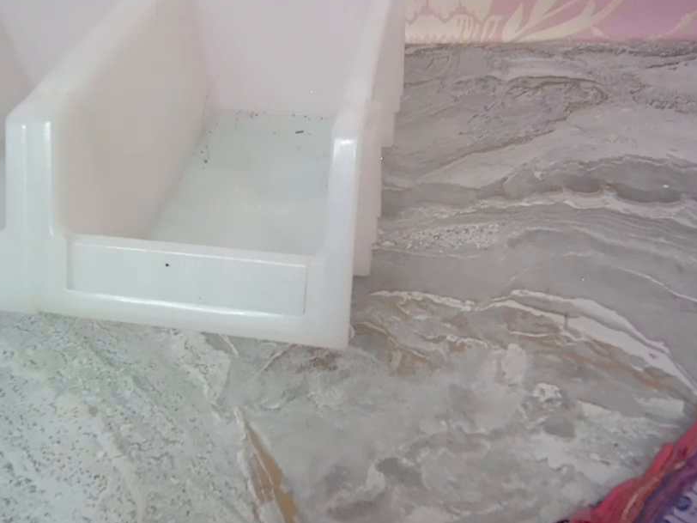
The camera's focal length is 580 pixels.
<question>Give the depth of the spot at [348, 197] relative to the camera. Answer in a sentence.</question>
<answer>From where the picture was taken, the spot at [348, 197] is about 188 mm away.</answer>
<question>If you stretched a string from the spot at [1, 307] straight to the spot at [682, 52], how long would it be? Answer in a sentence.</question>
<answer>The actual distance between the spot at [1, 307] and the spot at [682, 52] is close to 390 mm.</answer>
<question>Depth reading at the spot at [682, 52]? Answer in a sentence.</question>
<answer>Relative to the camera, the spot at [682, 52] sits at a depth of 366 mm.</answer>
